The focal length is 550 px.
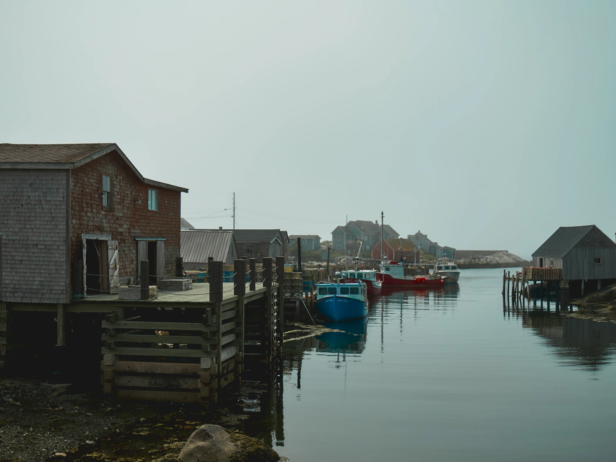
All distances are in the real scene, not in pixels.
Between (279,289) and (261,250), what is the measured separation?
3838 cm

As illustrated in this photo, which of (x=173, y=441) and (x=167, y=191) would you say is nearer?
(x=173, y=441)

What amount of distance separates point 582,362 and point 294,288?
1759 centimetres

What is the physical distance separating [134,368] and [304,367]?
9.66 metres

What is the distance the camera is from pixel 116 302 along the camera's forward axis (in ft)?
57.3

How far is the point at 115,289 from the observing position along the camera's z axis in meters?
19.1

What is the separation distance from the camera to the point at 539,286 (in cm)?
6790

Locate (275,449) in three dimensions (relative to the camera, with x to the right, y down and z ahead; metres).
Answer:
(-0.85, 5.67, 14.26)

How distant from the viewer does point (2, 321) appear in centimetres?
1805

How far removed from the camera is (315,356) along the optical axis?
89.8ft

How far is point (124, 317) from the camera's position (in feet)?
60.7

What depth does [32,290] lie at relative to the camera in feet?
58.6

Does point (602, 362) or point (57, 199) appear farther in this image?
point (602, 362)

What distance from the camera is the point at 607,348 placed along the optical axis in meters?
29.7

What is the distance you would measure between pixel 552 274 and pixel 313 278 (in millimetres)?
27515

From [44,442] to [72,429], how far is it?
0.94m

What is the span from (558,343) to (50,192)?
28.2m

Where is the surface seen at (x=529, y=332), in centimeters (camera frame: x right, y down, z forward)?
(1493, 687, 3688)

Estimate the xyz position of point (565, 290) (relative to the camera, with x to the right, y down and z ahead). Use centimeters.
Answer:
(3071, 708, 6517)

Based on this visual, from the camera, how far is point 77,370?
19.0 m

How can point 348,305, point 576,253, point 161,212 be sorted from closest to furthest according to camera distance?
point 161,212 → point 348,305 → point 576,253

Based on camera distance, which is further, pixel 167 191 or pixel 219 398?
pixel 167 191

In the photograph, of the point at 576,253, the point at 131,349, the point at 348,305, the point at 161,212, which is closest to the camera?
the point at 131,349
